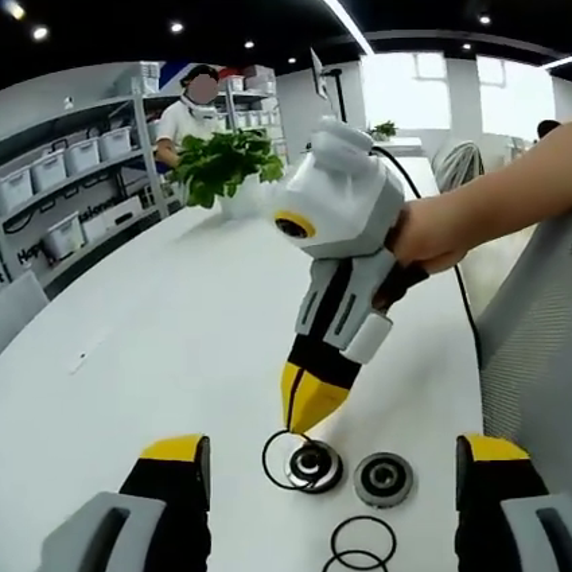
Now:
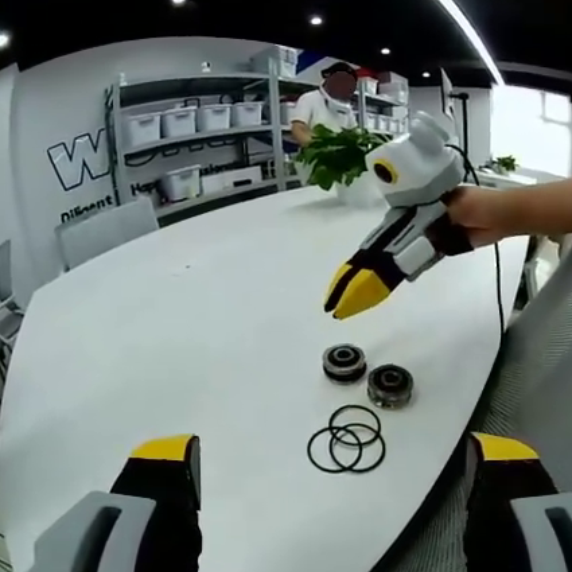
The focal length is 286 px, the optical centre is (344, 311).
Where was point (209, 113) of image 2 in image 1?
[77, 153]
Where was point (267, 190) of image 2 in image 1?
[150, 220]
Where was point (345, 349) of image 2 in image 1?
[307, 452]
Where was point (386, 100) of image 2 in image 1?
[254, 94]
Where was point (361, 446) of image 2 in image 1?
[383, 565]
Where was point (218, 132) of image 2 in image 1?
[90, 171]
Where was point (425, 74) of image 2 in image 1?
[291, 60]
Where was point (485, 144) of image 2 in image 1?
[360, 115]
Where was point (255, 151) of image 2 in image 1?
[130, 180]
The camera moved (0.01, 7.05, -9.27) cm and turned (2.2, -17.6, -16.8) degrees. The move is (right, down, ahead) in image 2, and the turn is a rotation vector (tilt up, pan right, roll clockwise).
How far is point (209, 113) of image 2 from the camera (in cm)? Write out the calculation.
Same point in image 1: (77, 153)
Lens distortion: too large to triangulate
Depth ≈ 169.1 cm
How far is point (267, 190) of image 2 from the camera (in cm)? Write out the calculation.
Same point in image 1: (150, 220)
Lens distortion: too large to triangulate
Depth ≈ 272.0 cm
